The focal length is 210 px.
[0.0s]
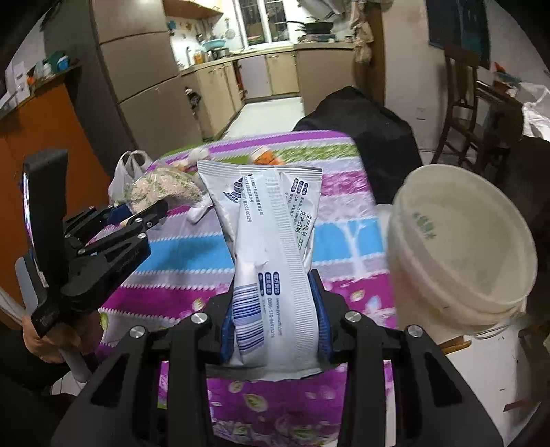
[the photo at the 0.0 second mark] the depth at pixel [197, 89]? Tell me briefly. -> About 137.1 centimeters from the camera.
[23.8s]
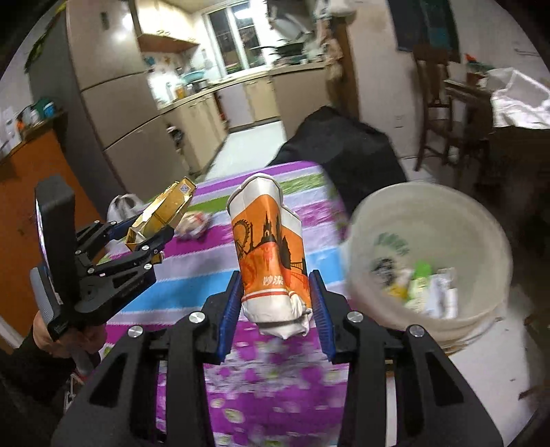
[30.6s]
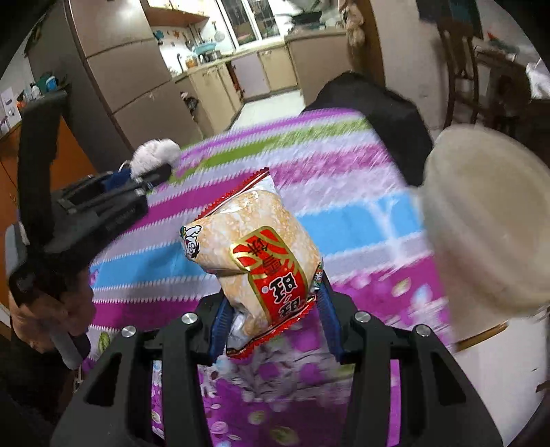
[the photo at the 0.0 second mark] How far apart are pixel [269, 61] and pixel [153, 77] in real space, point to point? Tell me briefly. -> Around 215.3 centimeters.
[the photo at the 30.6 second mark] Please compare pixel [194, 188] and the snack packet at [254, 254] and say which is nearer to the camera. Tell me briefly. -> The snack packet at [254, 254] is in front.
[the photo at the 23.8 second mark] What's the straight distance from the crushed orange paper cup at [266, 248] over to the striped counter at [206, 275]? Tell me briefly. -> Straight line: 25.9 centimeters.
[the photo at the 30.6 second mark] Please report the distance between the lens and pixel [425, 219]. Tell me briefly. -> Roughly 18.2 centimeters from the viewpoint.
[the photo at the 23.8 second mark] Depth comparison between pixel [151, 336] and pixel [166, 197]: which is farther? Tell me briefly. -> Pixel [166, 197] lies farther out.
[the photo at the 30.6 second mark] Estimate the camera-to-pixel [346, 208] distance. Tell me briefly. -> 22.8 centimeters or so.
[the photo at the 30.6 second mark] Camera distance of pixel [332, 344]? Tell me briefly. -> It's 7.3 centimeters away.
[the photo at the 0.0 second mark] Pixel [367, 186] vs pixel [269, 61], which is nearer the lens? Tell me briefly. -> Should be pixel [367, 186].
